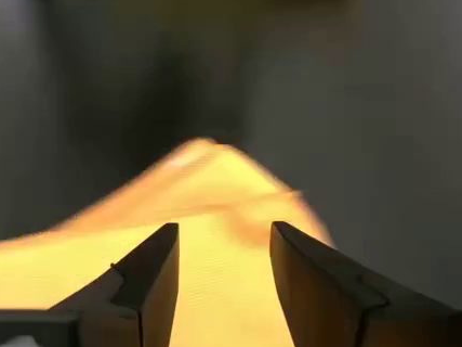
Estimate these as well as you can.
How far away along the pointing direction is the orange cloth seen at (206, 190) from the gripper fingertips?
7.9 cm
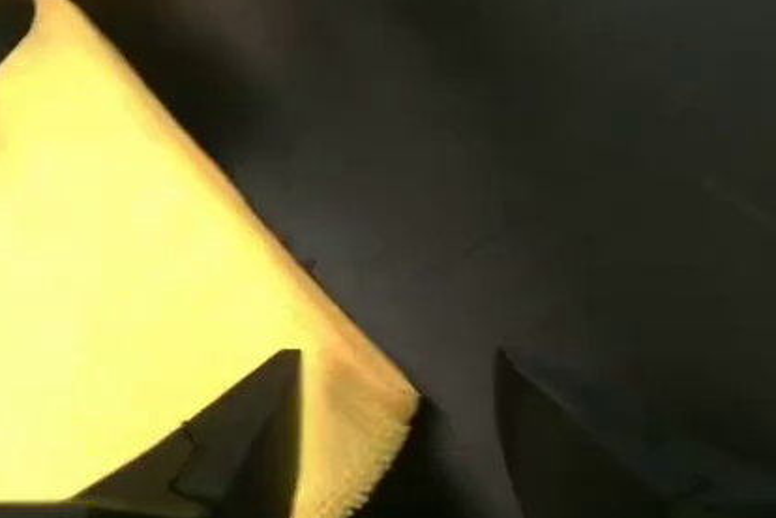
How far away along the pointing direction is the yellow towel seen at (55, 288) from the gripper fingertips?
5.0 cm
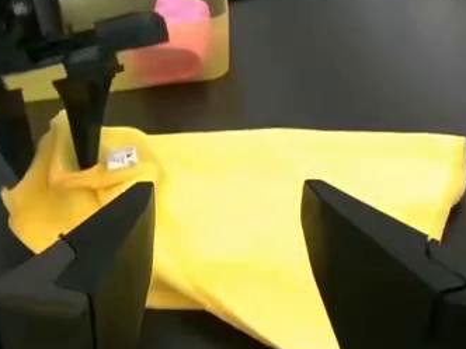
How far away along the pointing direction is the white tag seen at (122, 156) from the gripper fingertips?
19.1 cm
